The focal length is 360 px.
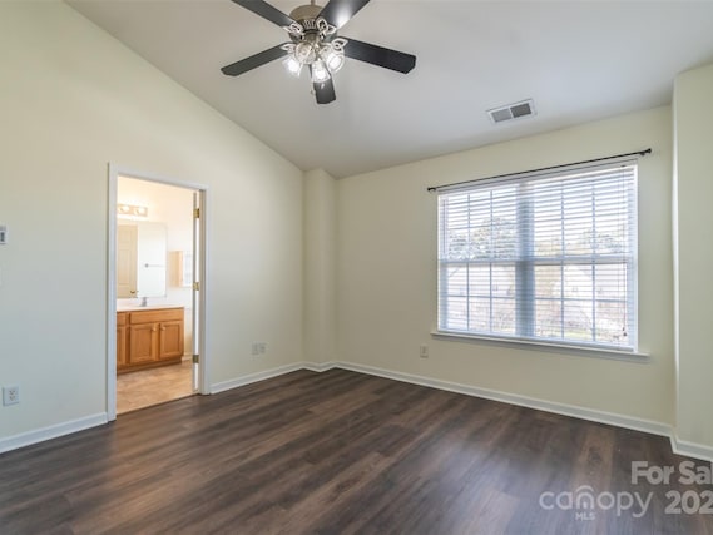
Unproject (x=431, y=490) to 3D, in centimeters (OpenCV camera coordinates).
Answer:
(43, 128, 203)

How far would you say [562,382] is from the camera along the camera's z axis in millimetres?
3114

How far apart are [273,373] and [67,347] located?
2075 mm

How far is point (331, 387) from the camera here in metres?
3.86

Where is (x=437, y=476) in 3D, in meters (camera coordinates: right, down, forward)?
(0.50, 1.28, 2.17)

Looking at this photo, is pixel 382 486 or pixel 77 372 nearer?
pixel 382 486

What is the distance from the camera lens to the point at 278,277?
4.45 m

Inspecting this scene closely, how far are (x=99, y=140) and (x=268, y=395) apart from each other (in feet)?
8.98

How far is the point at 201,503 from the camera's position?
1920mm

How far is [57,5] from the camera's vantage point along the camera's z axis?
2.74 m

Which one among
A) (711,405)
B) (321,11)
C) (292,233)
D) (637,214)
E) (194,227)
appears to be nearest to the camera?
(321,11)

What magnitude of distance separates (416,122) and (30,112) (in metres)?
3.07

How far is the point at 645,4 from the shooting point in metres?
2.04

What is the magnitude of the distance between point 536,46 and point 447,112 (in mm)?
878

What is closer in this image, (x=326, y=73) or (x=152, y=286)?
(x=326, y=73)

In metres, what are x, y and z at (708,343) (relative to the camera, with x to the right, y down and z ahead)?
(2.33, 0.51, 2.33)

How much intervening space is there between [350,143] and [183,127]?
1.69 m

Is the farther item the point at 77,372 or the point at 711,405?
the point at 77,372

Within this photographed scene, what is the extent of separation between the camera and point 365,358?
4.47 metres

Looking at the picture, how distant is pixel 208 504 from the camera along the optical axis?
191cm

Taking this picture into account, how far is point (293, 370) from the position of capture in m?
4.56

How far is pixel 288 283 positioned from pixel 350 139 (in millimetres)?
1922

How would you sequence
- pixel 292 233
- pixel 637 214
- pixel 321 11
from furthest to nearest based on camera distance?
pixel 292 233 → pixel 637 214 → pixel 321 11
